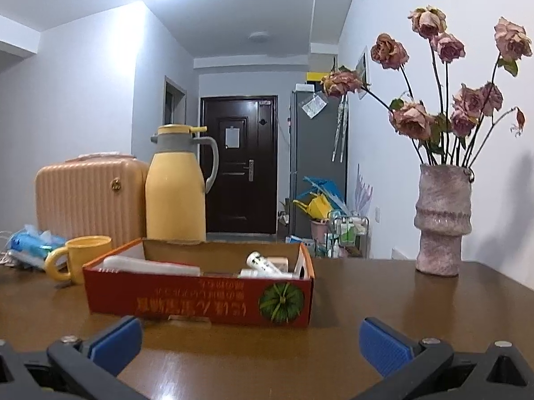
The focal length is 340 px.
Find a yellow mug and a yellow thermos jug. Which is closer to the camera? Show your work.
Yellow mug: pixel (80, 250), depth ≈ 55.4 cm
Yellow thermos jug: pixel (177, 189), depth ≈ 70.0 cm
Comparison: 55.4 < 70.0
Closer: yellow mug
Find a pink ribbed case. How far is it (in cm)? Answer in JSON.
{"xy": [92, 193], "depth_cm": 70.3}
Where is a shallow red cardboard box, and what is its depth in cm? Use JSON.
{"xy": [219, 296], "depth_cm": 42.4}
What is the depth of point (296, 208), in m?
3.274
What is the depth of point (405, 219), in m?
1.484
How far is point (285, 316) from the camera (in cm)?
42.3
